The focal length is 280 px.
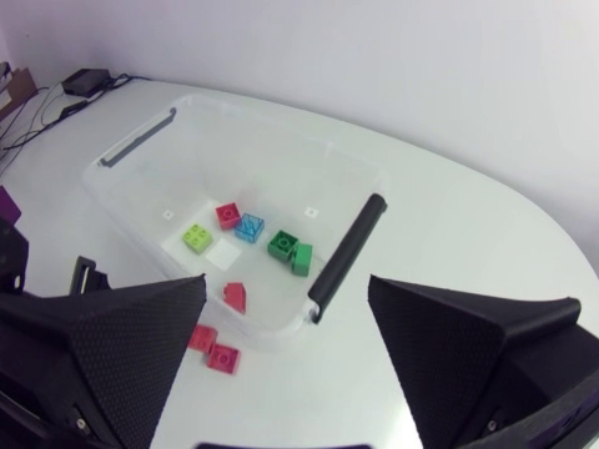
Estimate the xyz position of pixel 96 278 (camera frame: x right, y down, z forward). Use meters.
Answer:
(-0.197, 0.056, 0.223)

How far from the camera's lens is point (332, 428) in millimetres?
265

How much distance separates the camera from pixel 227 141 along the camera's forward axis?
0.344m

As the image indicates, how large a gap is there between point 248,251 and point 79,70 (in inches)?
43.89

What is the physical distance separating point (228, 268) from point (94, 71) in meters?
0.960

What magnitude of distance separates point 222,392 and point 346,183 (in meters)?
0.277

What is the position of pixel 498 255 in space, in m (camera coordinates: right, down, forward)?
(0.344, 0.057, 0.402)

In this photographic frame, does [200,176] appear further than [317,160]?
Yes

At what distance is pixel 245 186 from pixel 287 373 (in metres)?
0.251

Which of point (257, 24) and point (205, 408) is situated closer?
point (205, 408)

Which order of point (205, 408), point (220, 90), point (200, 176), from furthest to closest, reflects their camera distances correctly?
point (220, 90) > point (200, 176) > point (205, 408)

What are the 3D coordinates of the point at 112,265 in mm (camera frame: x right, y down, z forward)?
(-290, 67, 372)

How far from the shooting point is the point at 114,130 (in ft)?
1.891

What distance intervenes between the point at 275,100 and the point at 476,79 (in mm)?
457

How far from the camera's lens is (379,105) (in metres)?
0.537

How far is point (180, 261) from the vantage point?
0.384m

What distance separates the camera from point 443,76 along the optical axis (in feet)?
1.395

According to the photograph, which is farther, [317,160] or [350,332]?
[350,332]

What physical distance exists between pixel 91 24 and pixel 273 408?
121.5 centimetres

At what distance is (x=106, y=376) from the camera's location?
0.045 meters

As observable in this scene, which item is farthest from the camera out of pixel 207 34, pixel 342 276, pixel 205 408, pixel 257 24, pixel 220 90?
pixel 220 90

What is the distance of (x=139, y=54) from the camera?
66.8 cm

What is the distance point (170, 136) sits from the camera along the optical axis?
1.099 ft
